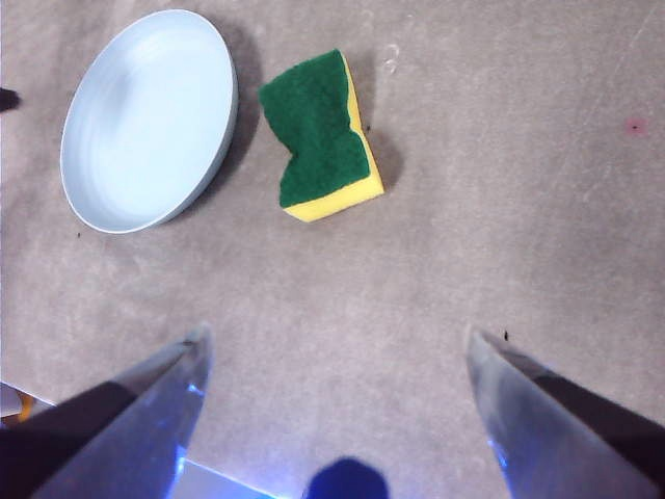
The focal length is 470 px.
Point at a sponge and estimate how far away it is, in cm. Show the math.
Position in the image: (330, 176)
Edge pixels: (294, 66), (336, 211)
Span in pixels = √((336 − 294)² + (211 − 66)²) = 151 px
Real span ≈ 10.3 cm
Depth = focal length × real span / span in pixels = 470 × 10.3 / 151 = 32.1 cm
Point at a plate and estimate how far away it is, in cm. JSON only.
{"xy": [149, 130], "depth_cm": 42.0}
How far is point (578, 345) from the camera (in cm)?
24.8
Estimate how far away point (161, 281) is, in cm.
38.9
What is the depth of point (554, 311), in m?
0.256
